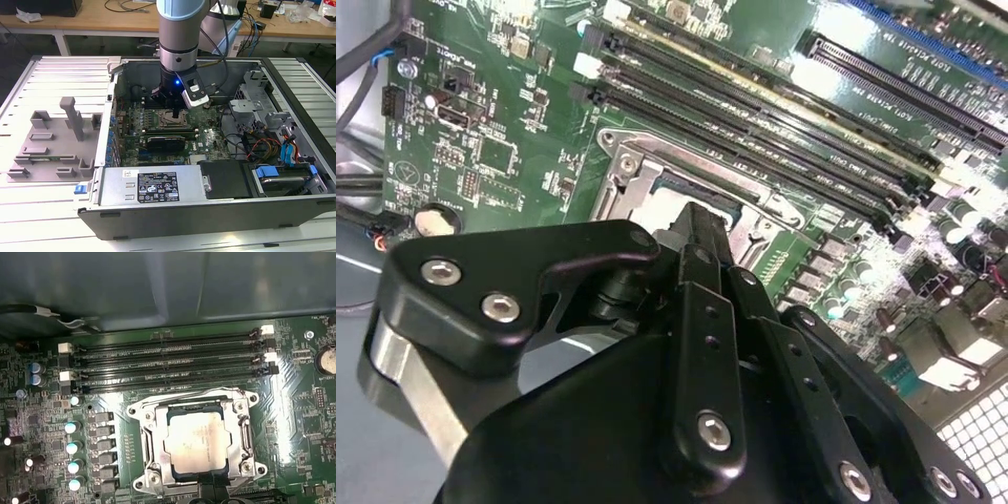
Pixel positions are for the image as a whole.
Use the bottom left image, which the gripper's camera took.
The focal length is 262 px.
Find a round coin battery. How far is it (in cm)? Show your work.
Pixel: (329, 361)
Edge pixels: (330, 345), (330, 374)
Apparent size = 374 - 345 = 29 px
Real size ≈ 2.3 cm
Depth = focal length × real size / apparent size = 262 × 2.3 / 29 = 20.8 cm
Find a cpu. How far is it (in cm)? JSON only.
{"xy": [196, 439], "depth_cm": 19.6}
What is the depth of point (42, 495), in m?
0.194
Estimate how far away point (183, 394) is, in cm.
20.4
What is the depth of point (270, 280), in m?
0.148
